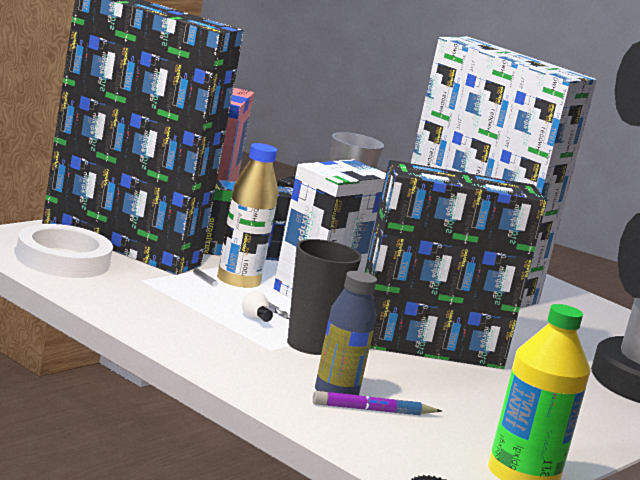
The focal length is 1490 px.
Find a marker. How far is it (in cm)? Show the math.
Pixel: (371, 403)
Edge pixels: (313, 397), (441, 411)
Size in the image = √((441 − 313)² + (411 − 397)²) = 129 px
Actual size ≈ 13.2 cm
Distance = focal length × actual size ÷ size in the image = 1490 × 13.2 ÷ 129 = 152.5 cm
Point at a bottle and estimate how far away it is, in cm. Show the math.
Pixel: (542, 401)
Edge pixels: (508, 385), (581, 404)
Size in the image = √((581 − 508)² + (404 − 385)²) = 75 px
Actual size ≈ 6.7 cm
Distance = focal length × actual size ÷ size in the image = 1490 × 6.7 ÷ 75 = 133.1 cm
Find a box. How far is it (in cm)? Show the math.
Pixel: (451, 262)
Edge pixels: (434, 358), (466, 173)
Size in the image = √((466 − 434)² + (358 − 173)²) = 188 px
Actual size ≈ 20.4 cm
Distance = focal length × actual size ÷ size in the image = 1490 × 20.4 ÷ 188 = 161.7 cm
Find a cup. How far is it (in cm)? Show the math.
Pixel: (317, 290)
Edge pixels: (296, 349), (332, 241)
Size in the image = √((332 − 296)² + (349 − 241)²) = 114 px
Actual size ≈ 12.2 cm
Distance = focal length × actual size ÷ size in the image = 1490 × 12.2 ÷ 114 = 159.5 cm
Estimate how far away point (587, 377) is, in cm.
135.2
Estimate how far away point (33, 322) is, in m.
3.265
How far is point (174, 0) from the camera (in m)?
3.183
